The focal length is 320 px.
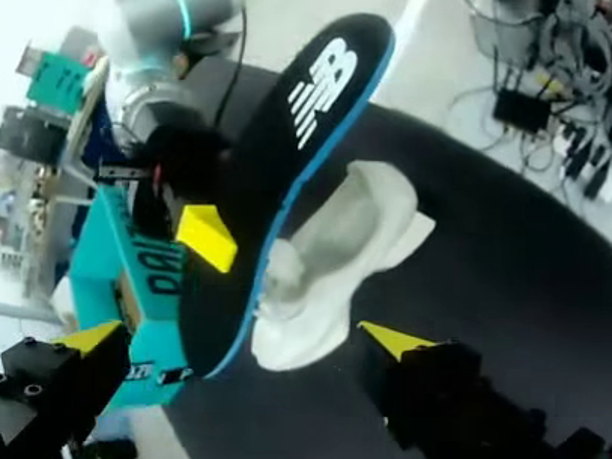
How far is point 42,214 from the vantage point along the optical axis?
207.0 centimetres

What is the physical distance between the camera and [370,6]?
4.469ft

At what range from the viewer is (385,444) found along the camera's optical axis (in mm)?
315

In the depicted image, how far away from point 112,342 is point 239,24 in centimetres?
256.2

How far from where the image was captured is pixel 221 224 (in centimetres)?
17.8

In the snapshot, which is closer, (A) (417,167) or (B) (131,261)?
(A) (417,167)

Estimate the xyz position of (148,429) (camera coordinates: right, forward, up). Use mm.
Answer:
(-1147, 1930, -1632)

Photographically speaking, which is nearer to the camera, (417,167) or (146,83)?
(146,83)

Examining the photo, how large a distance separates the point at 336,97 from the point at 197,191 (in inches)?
4.50

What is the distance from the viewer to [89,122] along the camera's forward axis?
208.5cm

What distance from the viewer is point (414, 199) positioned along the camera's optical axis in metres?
0.311

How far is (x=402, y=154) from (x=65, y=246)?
11.111ft

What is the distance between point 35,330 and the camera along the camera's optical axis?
2212 mm

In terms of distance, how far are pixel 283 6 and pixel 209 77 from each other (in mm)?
1591

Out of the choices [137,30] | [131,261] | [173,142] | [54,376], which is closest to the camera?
[54,376]

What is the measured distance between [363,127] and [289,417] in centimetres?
42.0

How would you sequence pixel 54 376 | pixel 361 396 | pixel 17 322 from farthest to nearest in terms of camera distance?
pixel 17 322 → pixel 361 396 → pixel 54 376

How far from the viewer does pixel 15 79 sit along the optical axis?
164.1 cm

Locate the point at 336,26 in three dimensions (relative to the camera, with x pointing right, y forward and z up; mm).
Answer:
(21, 145, 107)

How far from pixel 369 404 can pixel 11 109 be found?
2845mm

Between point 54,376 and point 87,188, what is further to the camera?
point 87,188

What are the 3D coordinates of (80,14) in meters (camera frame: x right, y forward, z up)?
(-1.851, 1.743, 1.873)

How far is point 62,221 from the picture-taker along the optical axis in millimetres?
2468
